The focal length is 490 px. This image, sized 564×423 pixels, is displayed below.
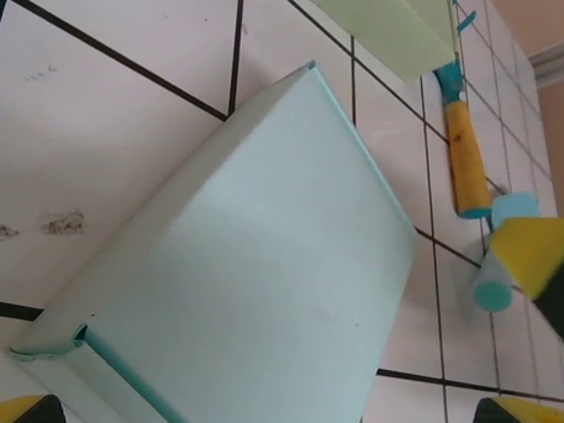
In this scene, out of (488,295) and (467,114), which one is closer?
(488,295)

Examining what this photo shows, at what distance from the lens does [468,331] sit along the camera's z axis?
0.367m

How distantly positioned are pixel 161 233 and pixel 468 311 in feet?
1.013

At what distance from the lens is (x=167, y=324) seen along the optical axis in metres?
0.123

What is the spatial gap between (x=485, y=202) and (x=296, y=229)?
0.874ft

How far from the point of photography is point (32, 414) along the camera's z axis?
0.079 metres

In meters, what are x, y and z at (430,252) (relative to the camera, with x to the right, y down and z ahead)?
(0.105, 0.029, 0.349)

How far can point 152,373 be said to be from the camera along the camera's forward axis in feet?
0.381

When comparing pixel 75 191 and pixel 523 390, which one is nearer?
pixel 75 191

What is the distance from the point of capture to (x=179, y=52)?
8.28 inches

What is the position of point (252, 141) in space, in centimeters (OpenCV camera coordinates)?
(-1.0, -2.4, 16.8)

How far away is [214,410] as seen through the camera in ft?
0.417

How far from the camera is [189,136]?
203mm

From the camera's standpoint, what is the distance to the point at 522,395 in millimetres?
423

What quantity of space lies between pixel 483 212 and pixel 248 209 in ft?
0.957

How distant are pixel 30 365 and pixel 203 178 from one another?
73mm

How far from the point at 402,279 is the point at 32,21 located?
178mm

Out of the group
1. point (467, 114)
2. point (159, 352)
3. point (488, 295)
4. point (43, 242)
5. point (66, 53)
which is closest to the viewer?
point (159, 352)

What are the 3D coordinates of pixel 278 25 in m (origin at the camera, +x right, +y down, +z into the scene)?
(-0.002, -0.101, 0.272)

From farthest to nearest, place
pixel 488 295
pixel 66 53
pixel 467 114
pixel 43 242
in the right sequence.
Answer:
pixel 467 114 > pixel 488 295 > pixel 66 53 > pixel 43 242

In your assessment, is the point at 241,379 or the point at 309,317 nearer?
the point at 241,379

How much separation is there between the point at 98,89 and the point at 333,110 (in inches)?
3.72

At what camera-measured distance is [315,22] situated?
30.3cm
